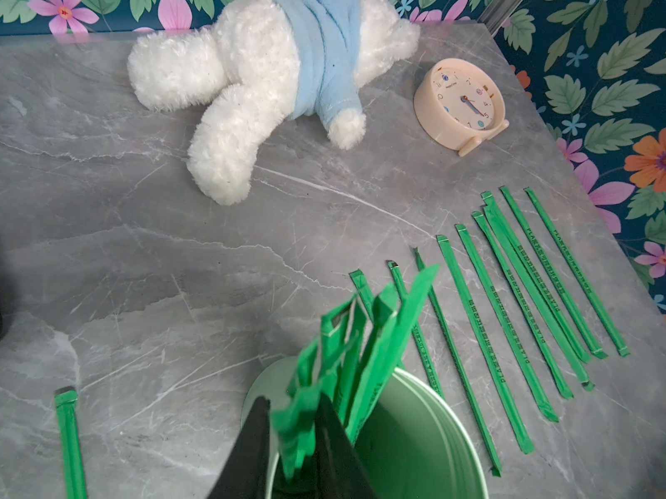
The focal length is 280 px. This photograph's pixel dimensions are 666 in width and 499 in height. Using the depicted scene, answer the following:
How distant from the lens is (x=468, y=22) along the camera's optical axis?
576 millimetres

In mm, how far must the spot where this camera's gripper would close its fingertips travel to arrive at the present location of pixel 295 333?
186

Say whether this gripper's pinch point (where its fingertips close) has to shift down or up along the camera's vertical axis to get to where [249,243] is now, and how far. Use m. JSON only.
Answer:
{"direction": "up", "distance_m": 0.057}

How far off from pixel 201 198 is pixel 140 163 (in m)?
0.073

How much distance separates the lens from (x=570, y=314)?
1.346ft

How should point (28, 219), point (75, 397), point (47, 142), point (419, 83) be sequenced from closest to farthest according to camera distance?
point (75, 397), point (28, 219), point (47, 142), point (419, 83)

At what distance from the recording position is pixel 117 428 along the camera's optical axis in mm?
203

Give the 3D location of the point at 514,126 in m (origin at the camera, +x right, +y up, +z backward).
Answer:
(0.294, 0.190, -0.506)

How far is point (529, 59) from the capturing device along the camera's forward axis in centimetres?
58.8

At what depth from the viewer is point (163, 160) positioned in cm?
28.1

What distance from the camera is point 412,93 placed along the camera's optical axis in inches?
17.67

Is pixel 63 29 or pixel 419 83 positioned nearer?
pixel 63 29

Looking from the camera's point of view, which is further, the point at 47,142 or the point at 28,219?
the point at 47,142

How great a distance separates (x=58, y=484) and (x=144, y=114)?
325 mm

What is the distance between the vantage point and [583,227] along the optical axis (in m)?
0.480

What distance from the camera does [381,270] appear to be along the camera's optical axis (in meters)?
0.332

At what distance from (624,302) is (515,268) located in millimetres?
185

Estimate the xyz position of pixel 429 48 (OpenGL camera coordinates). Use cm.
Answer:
(15.9, 32.0, -50.2)

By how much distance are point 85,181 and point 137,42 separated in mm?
139

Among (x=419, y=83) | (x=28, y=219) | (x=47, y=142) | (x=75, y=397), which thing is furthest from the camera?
(x=419, y=83)

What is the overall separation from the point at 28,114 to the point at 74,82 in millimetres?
57

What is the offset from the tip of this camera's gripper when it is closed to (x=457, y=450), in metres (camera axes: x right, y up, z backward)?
(0.072, -0.041, -0.051)

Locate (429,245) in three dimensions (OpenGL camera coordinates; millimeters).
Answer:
(116, 5, -367)

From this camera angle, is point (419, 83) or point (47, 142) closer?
point (47, 142)

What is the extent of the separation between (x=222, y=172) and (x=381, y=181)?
0.670 feet

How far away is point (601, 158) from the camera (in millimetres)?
549

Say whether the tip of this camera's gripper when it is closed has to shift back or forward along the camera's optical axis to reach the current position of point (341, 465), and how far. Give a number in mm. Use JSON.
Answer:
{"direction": "back", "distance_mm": 29}
